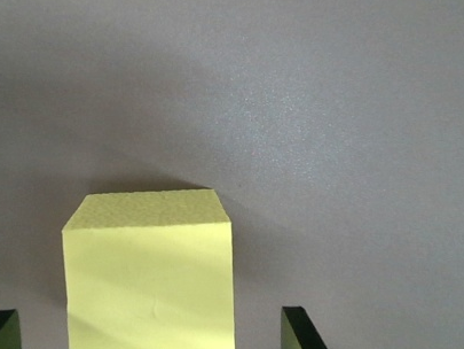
How much must you move, and which ways, to put your fingers on the yellow block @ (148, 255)?
A. left 0.1 cm, down 2.5 cm, back 0.5 cm B. left 0.1 cm, up 2.5 cm, back 0.5 cm
B. left 0.1 cm, up 2.5 cm, back 0.5 cm
